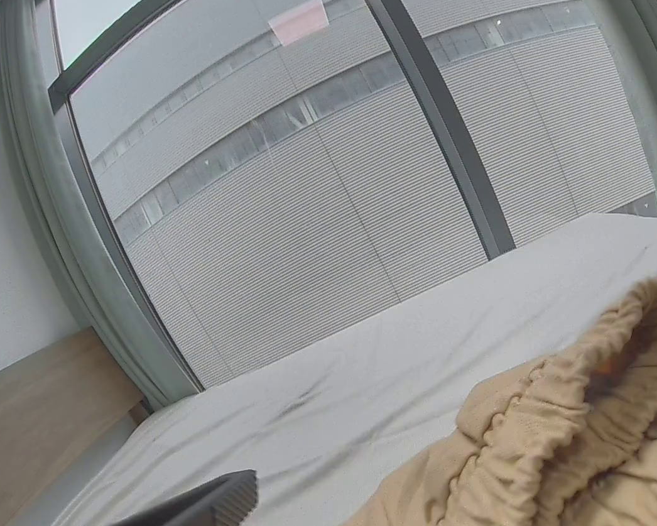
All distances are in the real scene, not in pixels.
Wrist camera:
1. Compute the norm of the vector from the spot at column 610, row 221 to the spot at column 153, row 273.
1696 mm
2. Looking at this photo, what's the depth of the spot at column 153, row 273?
1371 mm
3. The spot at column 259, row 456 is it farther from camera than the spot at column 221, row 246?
no
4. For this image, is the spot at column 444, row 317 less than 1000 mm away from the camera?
yes
